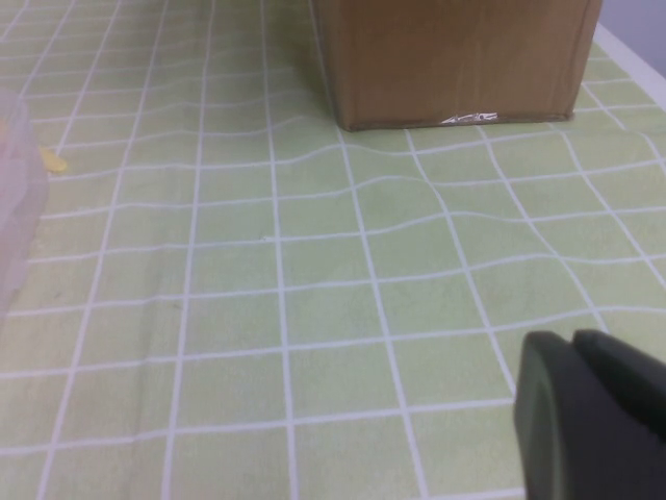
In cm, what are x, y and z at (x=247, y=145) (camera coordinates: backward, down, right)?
(-40.5, -7.2, -5.0)

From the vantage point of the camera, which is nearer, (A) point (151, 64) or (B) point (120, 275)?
(B) point (120, 275)

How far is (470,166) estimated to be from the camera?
38.0 cm

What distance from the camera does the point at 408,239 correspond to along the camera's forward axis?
331 millimetres

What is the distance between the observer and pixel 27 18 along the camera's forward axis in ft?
1.902

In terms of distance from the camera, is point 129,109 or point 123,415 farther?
point 129,109

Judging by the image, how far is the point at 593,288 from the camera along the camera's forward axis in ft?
0.985

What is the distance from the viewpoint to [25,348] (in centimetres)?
28.9

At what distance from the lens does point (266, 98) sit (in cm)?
44.7

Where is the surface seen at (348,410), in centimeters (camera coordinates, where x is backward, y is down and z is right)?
(-25.5, 6.2, 1.0)

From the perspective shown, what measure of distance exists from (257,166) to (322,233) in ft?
0.253

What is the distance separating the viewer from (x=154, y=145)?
409 millimetres

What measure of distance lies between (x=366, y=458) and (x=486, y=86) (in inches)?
10.06

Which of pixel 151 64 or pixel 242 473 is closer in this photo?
pixel 242 473

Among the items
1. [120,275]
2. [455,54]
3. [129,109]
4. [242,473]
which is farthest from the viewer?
[129,109]

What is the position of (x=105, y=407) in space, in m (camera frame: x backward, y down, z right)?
(-0.263, 0.063, -0.091)

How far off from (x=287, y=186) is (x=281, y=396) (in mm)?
148

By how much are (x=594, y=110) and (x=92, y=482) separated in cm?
37.4

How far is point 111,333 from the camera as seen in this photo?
29.3 centimetres

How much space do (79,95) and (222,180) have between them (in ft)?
0.530

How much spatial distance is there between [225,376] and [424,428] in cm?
8.6

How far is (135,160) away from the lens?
0.396 metres

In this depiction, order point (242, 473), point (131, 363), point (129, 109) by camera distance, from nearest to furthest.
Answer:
point (242, 473)
point (131, 363)
point (129, 109)
